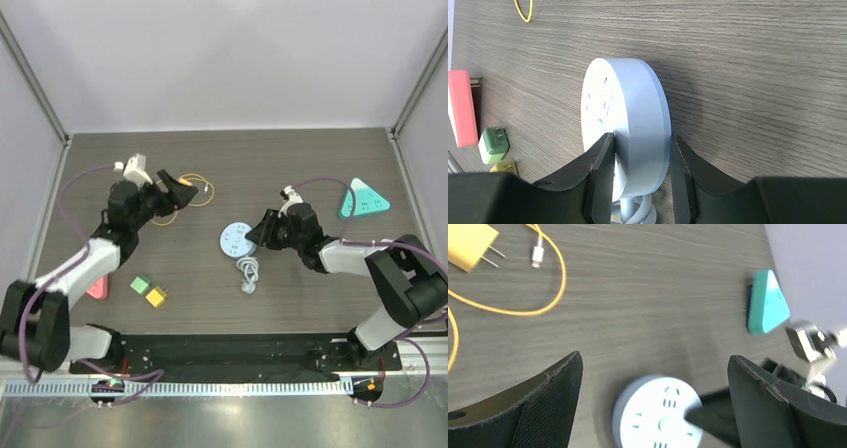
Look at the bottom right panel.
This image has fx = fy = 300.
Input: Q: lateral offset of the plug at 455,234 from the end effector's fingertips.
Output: Left 6.4 inches
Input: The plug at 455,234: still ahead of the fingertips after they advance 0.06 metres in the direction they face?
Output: Yes
